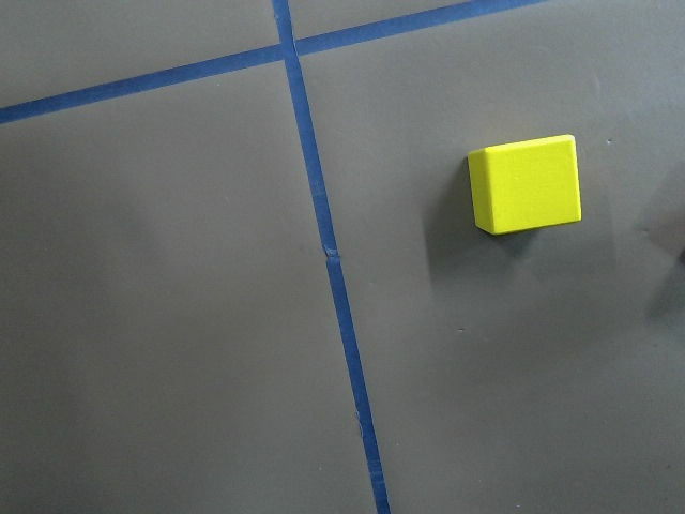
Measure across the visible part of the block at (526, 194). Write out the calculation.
Physical size ≈ 4.8 cm
Edge pixels: (519, 142), (532, 228)
Size in the image = √((532 − 519)² + (228 − 142)²) = 87 px
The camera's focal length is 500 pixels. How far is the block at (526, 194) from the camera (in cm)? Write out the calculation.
Distance from the camera = focal length × physical size / size in the image = 500 × 4.8 / 87 = 27.6 cm
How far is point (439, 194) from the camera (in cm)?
32.6
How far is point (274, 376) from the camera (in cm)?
35.0
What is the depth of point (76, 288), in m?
0.35
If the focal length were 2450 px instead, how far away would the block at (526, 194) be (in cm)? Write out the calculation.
Distance from the camera = focal length × physical size / size in the image = 2450 × 4.8 / 87 = 135.2 cm
